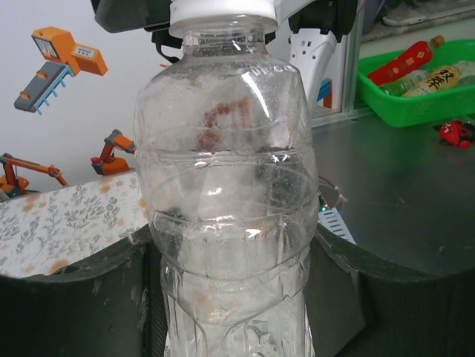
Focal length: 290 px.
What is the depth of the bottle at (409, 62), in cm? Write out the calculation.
Real size ≈ 5.2 cm
Edges: (403, 53), (413, 69)
Size in the image = √((413 - 403)² + (69 - 53)²) = 19 px
Distance = focal length × real size / size in the image = 290 × 5.2 / 19 = 79.4 cm
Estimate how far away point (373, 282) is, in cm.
6.0
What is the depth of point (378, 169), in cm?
62.3
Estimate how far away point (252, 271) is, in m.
0.08
